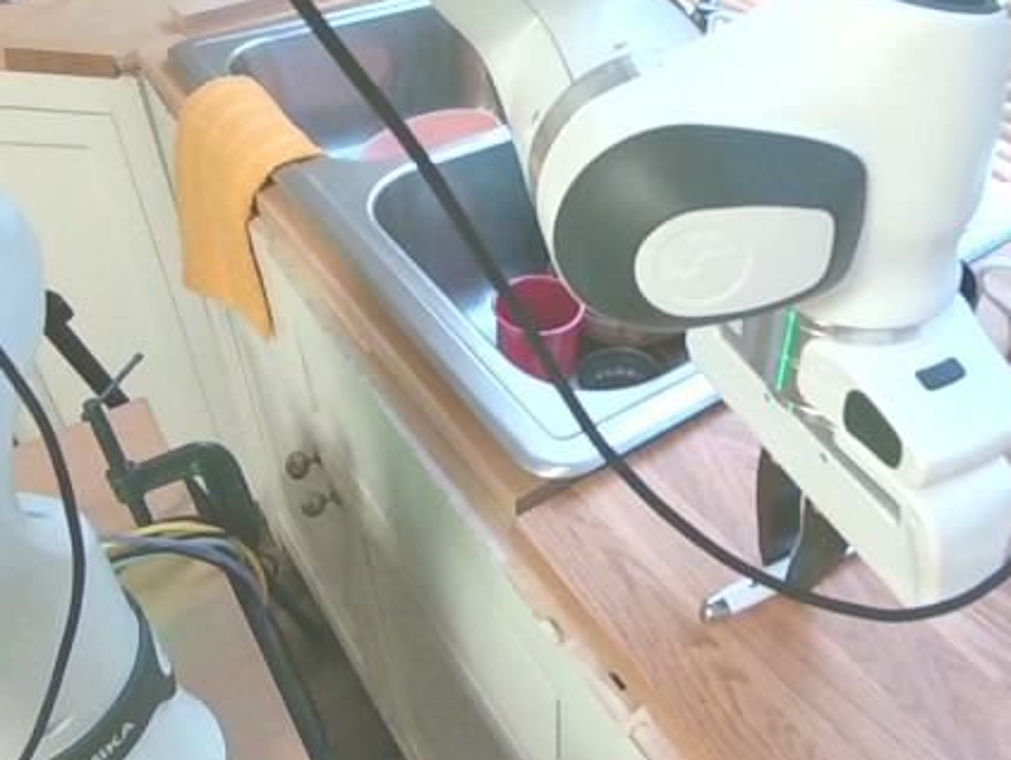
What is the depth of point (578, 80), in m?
0.352
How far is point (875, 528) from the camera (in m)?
0.410
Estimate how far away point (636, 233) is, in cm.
31.2
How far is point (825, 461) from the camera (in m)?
0.434
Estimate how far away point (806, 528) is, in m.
0.479
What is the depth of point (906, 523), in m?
0.389
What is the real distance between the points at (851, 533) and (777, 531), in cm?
8.7
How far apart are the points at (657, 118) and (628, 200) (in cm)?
2.9
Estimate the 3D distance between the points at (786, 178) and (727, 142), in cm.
2.3
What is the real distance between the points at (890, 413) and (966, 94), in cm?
12.2
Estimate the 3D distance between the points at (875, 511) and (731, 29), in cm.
21.6
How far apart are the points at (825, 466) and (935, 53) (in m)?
0.203
